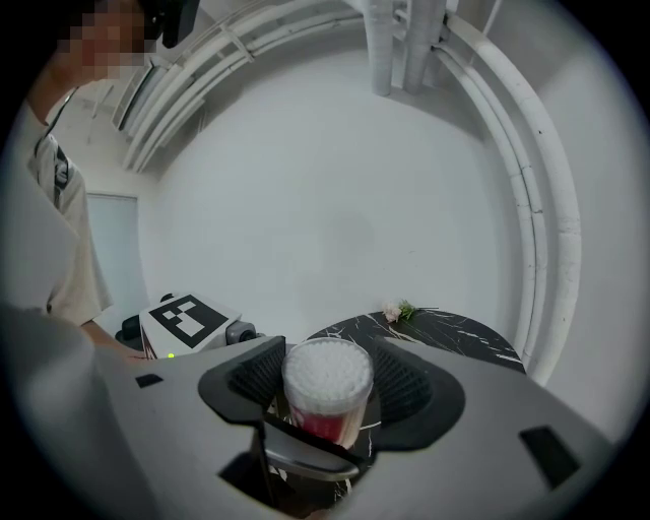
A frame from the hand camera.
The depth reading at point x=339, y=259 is 82.8 centimeters.
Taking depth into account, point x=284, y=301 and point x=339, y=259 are 42.9 centimeters apart.
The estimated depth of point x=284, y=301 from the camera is 92.1 centimeters.
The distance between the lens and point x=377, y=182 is 74.3 centimeters.
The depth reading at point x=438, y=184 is 67.2 centimeters.
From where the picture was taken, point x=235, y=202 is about 93.2 centimeters away.
